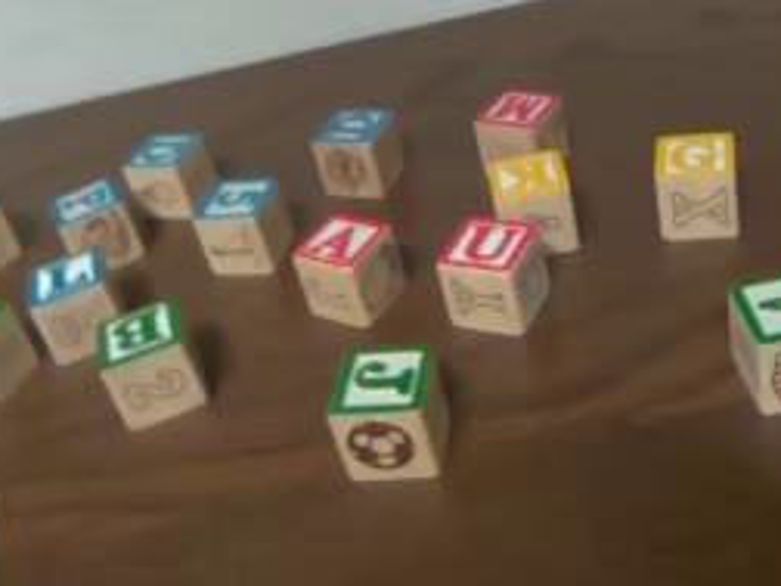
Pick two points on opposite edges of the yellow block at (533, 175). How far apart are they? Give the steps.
Actual span ≈ 3.1 cm
Edges: (490, 184), (566, 170)
Span in pixels = √((566 - 490)² + (184 - 170)²) = 77 px
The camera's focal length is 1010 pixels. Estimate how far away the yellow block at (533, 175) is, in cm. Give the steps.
Distance = focal length × actual span / span in pixels = 1010 × 3.1 / 77 = 40.7 cm
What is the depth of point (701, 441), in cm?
31.1
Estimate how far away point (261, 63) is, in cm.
62.3
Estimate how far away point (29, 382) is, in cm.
39.9
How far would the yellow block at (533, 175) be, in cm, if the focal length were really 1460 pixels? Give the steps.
Distance = focal length × actual span / span in pixels = 1460 × 3.1 / 77 = 58.8 cm
